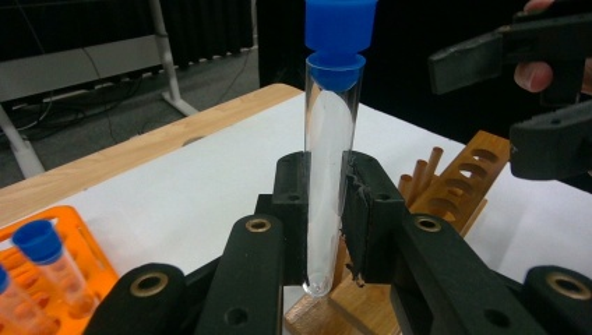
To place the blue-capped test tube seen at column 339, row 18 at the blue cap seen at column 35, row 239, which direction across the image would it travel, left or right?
left
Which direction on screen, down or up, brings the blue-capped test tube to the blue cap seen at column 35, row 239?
down
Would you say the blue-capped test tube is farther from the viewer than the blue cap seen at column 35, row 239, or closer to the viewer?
closer
